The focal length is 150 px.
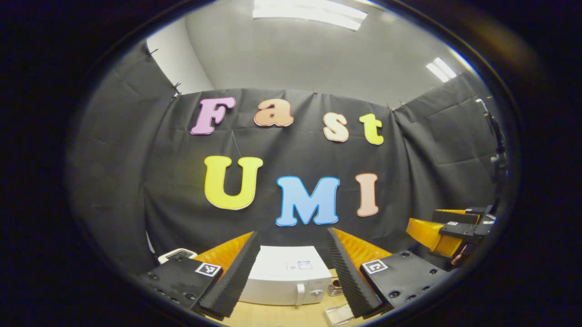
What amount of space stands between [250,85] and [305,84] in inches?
37.94

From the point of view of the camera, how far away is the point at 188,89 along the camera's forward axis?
1.409 m

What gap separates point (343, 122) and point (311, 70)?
5.088 ft

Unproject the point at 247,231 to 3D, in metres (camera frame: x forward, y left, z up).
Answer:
(0.691, 0.238, -0.402)

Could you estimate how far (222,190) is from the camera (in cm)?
72.8

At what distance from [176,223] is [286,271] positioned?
2.297ft

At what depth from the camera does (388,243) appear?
27.92 inches

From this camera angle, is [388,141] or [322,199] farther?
[388,141]

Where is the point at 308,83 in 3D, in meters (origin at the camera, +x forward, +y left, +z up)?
(2.033, -0.289, 1.560)

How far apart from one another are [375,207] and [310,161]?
1.847 ft

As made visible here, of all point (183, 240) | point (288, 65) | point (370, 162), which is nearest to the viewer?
point (183, 240)

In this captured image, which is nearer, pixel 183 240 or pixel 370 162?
pixel 183 240

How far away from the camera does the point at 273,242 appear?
69.8 cm

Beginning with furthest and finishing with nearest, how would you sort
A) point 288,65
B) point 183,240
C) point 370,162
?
point 288,65, point 370,162, point 183,240

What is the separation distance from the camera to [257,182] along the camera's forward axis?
784mm

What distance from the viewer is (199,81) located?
165.4 cm

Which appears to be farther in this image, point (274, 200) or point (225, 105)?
point (225, 105)

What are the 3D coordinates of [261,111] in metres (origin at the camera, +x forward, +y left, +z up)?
(0.910, 0.203, 0.431)

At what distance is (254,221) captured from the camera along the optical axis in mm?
717

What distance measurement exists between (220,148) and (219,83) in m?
2.236

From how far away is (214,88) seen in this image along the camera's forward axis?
2.143 meters

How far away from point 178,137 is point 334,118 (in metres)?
1.115

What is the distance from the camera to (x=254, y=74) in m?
1.905
